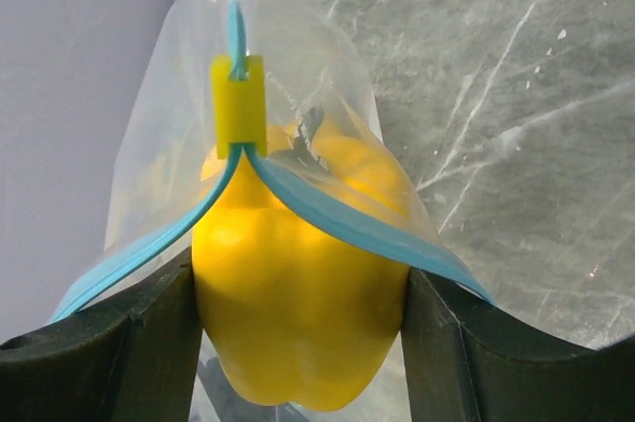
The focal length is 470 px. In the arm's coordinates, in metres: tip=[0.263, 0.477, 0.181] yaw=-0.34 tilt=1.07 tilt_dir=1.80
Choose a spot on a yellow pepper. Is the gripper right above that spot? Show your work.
Yellow pepper: pixel (300, 296)
Spot straight below the gripper: (519, 225)
Gap right in the image ≈ 0.023 m (as if seen from straight overhead; perspective puts the point's pixel left of the landing spot)
Gap up in the image ≈ -0.005 m
Image right, in the arm's axes = (cos(yaw), sin(yaw)) = (cos(-0.34), sin(-0.34)) = (0.943, -0.333)
Image up, in the arm's axes = (-sin(yaw), cos(yaw)) = (0.333, 0.943)
Move = gap right × image right + gap up × image up = 0.023 × (0.943, -0.333) + (-0.005) × (0.333, 0.943) = (0.020, -0.012) m
New position = tip + move = (0.263, 0.477) + (0.020, -0.012) = (0.283, 0.465) m
Distance to move = √(0.020² + (-0.012)²) = 0.023 m
Lined up (within 0.02 m)? 0.023 ≥ 0.02, so no
